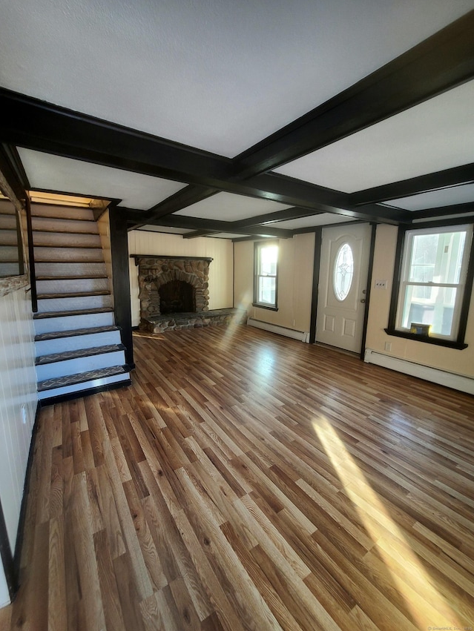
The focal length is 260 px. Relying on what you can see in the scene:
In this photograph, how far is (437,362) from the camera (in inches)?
135

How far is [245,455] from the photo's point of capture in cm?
209

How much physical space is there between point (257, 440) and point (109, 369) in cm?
203

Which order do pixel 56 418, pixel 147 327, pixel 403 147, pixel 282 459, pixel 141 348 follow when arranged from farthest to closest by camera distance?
pixel 147 327, pixel 141 348, pixel 56 418, pixel 282 459, pixel 403 147

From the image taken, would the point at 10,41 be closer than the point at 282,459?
Yes

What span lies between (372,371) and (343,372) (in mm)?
452

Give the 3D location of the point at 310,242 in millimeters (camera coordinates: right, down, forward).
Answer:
(1425, -1414, 5022)

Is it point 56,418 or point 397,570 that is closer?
point 397,570

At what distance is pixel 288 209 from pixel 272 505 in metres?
3.04

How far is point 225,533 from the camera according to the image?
4.85 ft

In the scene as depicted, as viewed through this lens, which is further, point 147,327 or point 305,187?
point 147,327

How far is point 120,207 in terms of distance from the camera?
3294 millimetres

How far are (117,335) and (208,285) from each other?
11.3ft

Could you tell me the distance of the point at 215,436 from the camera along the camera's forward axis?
7.62 ft

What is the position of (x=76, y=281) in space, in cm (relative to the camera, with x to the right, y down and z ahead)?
(-229, -49, 369)

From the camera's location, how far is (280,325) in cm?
582

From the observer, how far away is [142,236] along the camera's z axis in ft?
18.3

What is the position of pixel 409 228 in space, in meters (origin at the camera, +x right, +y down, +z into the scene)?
(2.38, -1.20, 3.57)

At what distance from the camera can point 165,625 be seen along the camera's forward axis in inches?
43.1

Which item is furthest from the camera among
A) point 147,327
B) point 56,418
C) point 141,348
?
point 147,327

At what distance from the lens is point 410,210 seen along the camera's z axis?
11.2 ft

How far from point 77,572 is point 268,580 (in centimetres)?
94

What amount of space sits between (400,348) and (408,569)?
3001 millimetres
